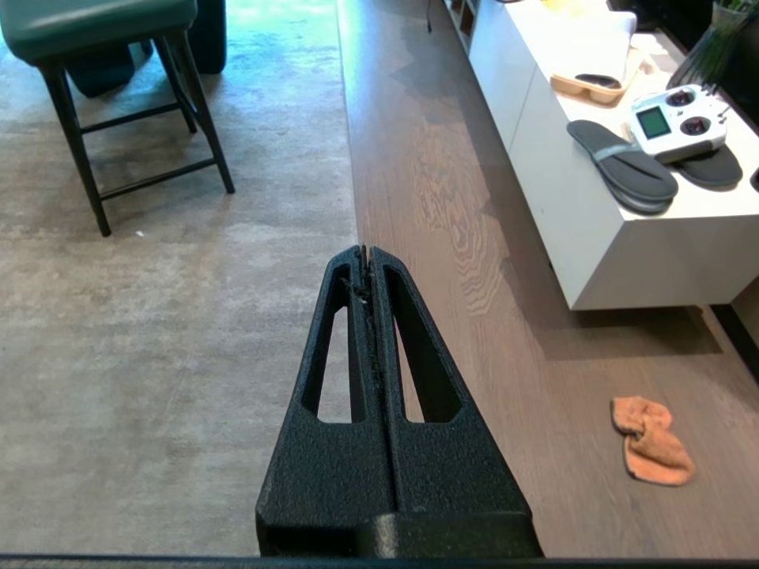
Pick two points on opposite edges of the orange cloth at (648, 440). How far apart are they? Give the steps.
Real span ≈ 10.3 cm
Endpoints: (624, 452), (670, 431)
Span in the image = sqrt((670 - 624)^2 + (452 - 431)^2) = 51 px
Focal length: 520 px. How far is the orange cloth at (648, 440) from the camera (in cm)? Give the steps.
Distance from the camera = focal length * real span / span in the image = 520 * 10.3 / 51 = 105.0 cm
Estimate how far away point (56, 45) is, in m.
1.101
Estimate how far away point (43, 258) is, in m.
1.488
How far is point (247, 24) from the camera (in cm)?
231.3
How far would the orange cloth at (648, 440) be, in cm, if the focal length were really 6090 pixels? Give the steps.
Distance from the camera = focal length * real span / span in the image = 6090 * 10.3 / 51 = 1229.9 cm
